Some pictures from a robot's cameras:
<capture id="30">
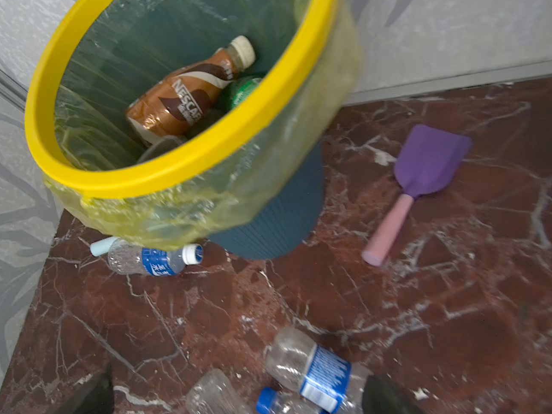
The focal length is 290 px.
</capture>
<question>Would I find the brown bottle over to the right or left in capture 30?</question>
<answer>left</answer>
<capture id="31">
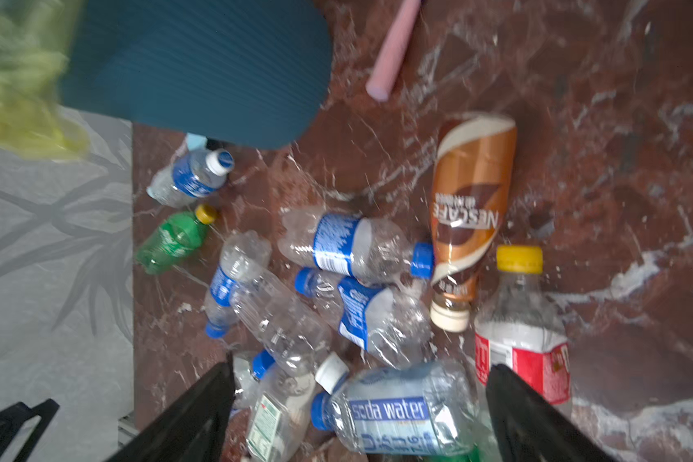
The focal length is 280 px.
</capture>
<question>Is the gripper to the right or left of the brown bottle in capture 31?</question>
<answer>left</answer>
